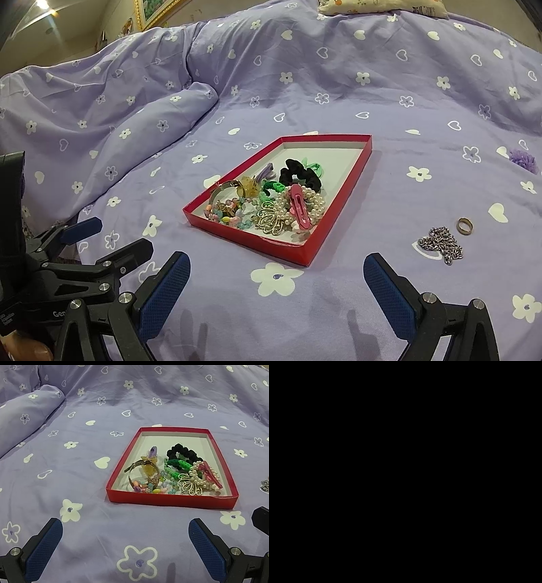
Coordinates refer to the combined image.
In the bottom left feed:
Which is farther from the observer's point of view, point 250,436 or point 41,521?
point 250,436

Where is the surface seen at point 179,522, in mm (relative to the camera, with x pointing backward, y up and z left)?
(-182, -62, -58)

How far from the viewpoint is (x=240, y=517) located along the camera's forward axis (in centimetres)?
16.6

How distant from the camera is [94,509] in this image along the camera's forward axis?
0.721 ft

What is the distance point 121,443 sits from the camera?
40.1 cm

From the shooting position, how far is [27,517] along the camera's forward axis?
0.21 metres

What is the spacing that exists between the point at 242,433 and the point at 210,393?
249mm

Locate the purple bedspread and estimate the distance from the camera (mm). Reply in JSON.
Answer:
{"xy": [83, 433], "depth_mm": 462}

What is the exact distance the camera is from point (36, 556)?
6.3cm

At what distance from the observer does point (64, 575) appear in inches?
5.44

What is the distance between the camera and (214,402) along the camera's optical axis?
543mm

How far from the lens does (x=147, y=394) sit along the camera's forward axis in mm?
567

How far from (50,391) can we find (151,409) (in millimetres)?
512

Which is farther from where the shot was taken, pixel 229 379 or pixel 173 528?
pixel 229 379

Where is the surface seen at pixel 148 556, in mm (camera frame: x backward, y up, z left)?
(-142, -87, -16)

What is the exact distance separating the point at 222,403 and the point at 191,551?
65.0 centimetres

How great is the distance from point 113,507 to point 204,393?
0.63 metres

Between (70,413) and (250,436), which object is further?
(70,413)
